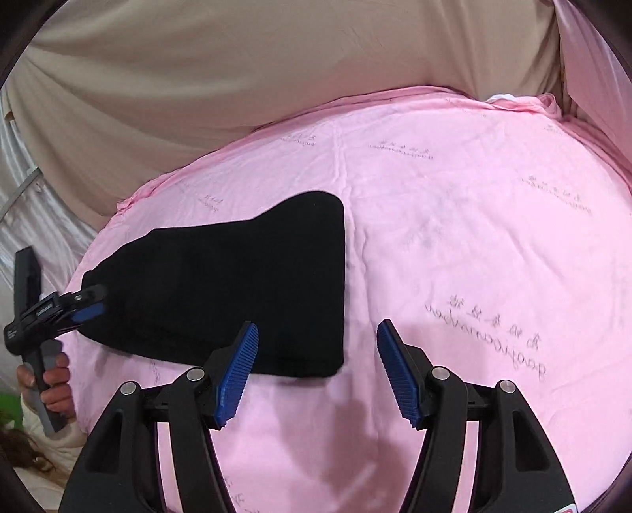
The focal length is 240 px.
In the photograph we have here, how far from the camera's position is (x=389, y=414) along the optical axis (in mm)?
136

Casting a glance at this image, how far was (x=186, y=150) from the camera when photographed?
53.3cm

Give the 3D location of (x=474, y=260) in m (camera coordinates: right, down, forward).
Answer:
(0.133, -0.006, 0.178)

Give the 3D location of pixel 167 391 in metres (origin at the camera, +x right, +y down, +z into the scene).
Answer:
(-0.053, 0.044, 0.066)

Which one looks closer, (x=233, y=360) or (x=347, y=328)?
(x=233, y=360)

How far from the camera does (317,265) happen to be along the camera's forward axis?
0.22m

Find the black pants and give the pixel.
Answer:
(237, 292)

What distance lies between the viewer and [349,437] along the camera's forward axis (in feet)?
0.44

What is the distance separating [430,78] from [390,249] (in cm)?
45.5

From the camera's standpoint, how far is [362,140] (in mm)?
366

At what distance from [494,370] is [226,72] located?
0.59 m

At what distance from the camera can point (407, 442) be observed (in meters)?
0.12

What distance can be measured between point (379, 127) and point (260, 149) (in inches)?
10.34

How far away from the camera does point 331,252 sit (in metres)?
0.23

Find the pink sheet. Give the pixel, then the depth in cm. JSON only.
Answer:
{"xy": [474, 245], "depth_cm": 18.6}

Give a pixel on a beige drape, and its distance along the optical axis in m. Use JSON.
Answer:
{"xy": [237, 71], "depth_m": 0.344}

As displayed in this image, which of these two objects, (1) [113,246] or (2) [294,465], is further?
(1) [113,246]

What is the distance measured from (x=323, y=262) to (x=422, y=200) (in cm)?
12.7

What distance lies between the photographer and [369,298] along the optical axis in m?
0.19

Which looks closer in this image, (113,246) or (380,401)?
(380,401)
